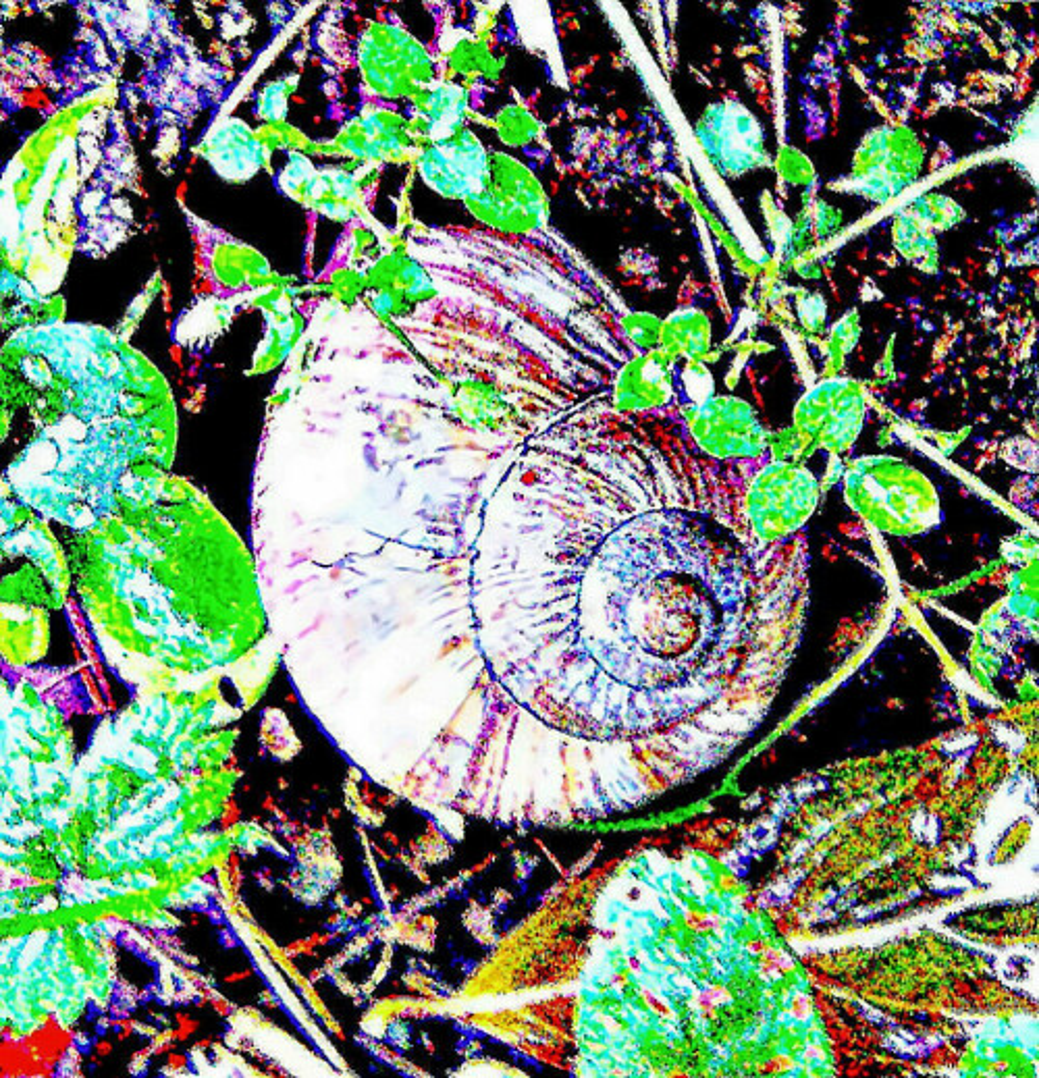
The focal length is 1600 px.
Quick one: depth of the green leaf located at column 171, row 582 (cm)?
11.2 cm
I want to know how far the plant stem located at column 898, row 204 is from the camera. Report lengths in cm.
11.1 cm
Let me know the depth of the small round leaf located at column 892, row 495. Report lengths in cm.
10.8 cm
How far from the camera would you say the snail shell located at column 512, row 551 is (cm)?
10.3 cm
Need depth of the spot at column 412, row 441 from the camera. Report lengths in cm.
10.5 cm
For this image, determine the depth of the spot at column 803, row 894. Report lengths in cm.
11.6 cm
